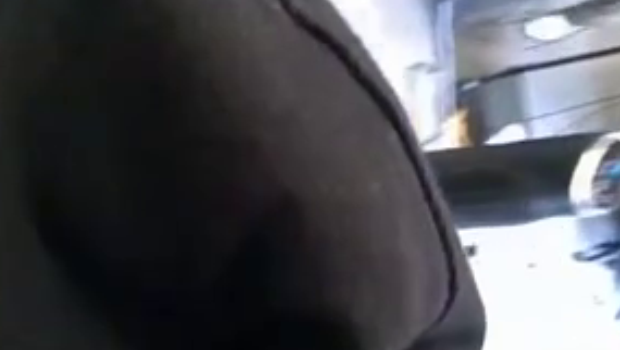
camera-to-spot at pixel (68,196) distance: 10 cm
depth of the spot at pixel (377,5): 267 cm
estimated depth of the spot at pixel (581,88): 355 cm
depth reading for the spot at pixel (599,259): 413 cm
